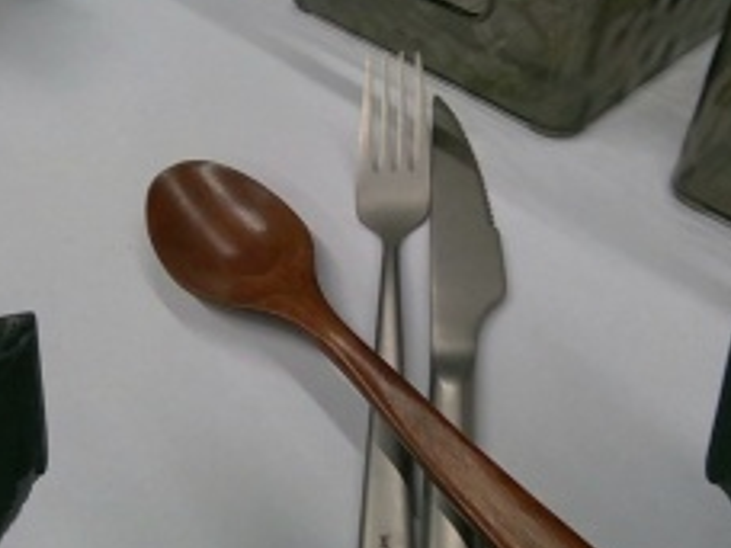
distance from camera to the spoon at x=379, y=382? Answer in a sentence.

The range from the camera to the spoon at x=379, y=382 is 16.2 centimetres.

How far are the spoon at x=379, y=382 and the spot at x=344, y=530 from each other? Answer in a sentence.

The distance separating the spoon at x=379, y=382 and the spot at x=344, y=530 is roughly 3.4 centimetres.

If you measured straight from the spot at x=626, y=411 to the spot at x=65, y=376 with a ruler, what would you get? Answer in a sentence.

The distance separating the spot at x=626, y=411 and the spot at x=65, y=376 is roughly 14.5 centimetres.

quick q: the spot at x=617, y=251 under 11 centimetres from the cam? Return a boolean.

false

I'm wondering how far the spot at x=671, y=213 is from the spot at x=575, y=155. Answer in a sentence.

The spot at x=671, y=213 lies at a distance from the spot at x=575, y=155 of about 3.6 centimetres.

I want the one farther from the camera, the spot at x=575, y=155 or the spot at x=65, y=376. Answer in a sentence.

Of the spot at x=575, y=155 and the spot at x=65, y=376, the camera is farther from the spot at x=575, y=155.

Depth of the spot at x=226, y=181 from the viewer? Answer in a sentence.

In camera coordinates, the spot at x=226, y=181 has a depth of 20.7 centimetres.

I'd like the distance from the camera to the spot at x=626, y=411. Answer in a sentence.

The distance between the lens and the spot at x=626, y=411 is 17.0 centimetres.

